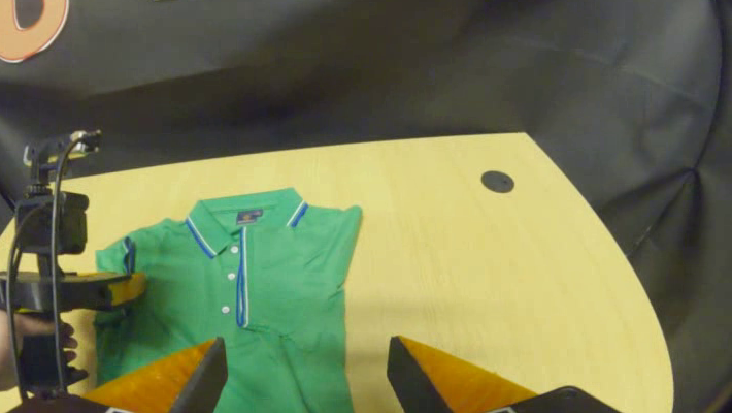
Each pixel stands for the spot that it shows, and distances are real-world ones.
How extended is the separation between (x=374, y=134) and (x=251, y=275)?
1.217ft

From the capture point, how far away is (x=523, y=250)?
1.313 ft

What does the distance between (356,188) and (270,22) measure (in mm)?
320

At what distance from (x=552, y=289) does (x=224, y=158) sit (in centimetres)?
57.7

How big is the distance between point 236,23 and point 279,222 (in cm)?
35.4

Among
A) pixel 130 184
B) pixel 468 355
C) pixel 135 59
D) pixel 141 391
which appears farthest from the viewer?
pixel 130 184

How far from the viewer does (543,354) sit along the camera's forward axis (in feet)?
0.950

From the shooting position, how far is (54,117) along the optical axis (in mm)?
443

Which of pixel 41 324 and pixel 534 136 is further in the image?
pixel 534 136

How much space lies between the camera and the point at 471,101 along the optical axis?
554 millimetres

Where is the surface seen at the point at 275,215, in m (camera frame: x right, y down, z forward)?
(-0.122, 0.014, 0.437)

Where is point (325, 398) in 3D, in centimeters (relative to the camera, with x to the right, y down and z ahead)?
(-2.9, 20.2, 25.7)

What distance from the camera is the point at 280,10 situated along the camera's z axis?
39.9 centimetres

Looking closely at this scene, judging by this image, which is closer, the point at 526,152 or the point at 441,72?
the point at 441,72

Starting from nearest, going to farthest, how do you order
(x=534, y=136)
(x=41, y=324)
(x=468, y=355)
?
(x=41, y=324) → (x=468, y=355) → (x=534, y=136)

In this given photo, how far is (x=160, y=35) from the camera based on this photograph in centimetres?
39.3

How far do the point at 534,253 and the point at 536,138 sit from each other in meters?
0.339

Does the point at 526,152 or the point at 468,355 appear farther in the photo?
the point at 526,152

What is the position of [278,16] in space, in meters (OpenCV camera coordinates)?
(-0.116, -0.325, 0.405)

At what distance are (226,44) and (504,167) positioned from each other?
1.686 ft

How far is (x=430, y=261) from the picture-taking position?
38.9 cm

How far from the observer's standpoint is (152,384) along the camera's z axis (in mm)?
85

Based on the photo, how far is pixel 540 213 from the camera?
0.451 meters
